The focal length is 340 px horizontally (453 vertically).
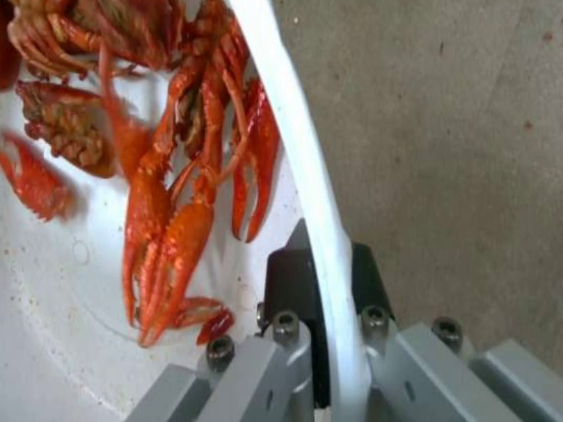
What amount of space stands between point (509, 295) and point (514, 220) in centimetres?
11.7

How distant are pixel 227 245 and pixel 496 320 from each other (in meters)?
0.726

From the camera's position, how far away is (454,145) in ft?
2.146

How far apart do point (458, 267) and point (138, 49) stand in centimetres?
70.7

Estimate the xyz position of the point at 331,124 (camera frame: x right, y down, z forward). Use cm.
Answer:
(10.7, -13.5, 70.8)

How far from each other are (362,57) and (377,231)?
10.56 inches

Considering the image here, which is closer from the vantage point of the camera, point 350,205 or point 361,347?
point 361,347

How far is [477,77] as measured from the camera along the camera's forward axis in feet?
2.051

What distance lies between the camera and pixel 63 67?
0.155 metres

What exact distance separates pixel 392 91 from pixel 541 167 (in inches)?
11.62

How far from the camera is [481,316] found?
0.698 meters

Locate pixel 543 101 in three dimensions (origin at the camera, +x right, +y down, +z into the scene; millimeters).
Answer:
(478, -149, 607)

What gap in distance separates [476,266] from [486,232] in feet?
0.184

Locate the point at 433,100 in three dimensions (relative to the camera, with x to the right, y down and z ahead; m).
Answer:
(0.294, -0.160, 0.650)

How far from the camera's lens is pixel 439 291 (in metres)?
0.709

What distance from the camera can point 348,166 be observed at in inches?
28.06

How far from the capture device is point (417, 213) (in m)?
0.691

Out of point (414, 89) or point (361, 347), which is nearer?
point (361, 347)

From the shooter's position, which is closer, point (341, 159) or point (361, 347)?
point (361, 347)

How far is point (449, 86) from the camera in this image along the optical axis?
0.639m

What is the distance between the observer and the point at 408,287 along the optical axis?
72.4 centimetres
